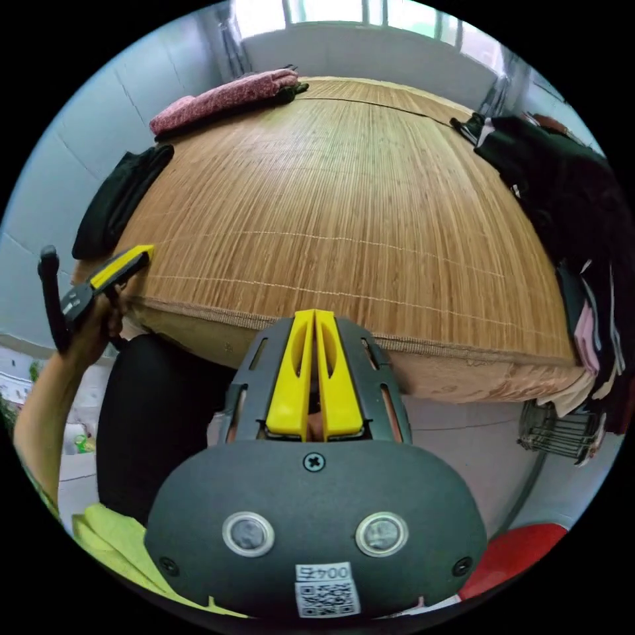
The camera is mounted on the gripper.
Find the depth of point 173,330. Answer in centimetres. Answer: Close to 24.4 cm.
What's the z-distance of point 401,209 from the camera? Answer in centimetres. Answer: The depth is 23.9 cm.
Please determine how far apart point 467,286 and point 295,165 are. Answer in centimetres. Answer: Estimated: 36.1 cm.
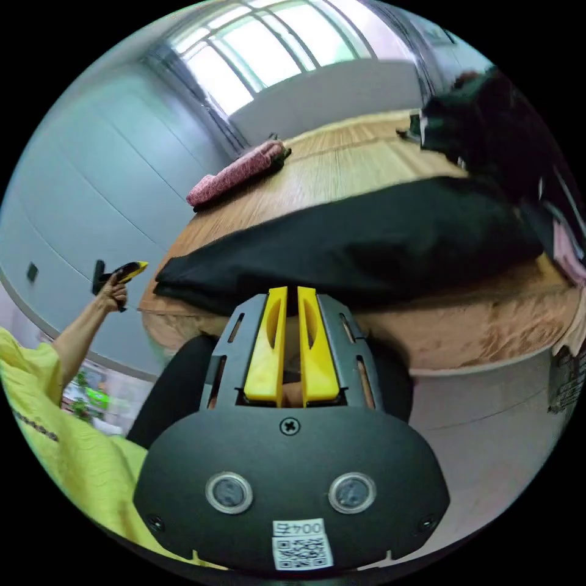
Find the depth of point 362,172. Answer in centimetres. Answer: Close to 43.9 cm.
What's the z-distance of point 152,215 from the camera? Answer in centimetres. Answer: The depth is 125.0 cm.
Please determine how far apart point 152,215 and point 262,231 are. Answer in centimetres. Answer: Estimated: 171.5 cm.
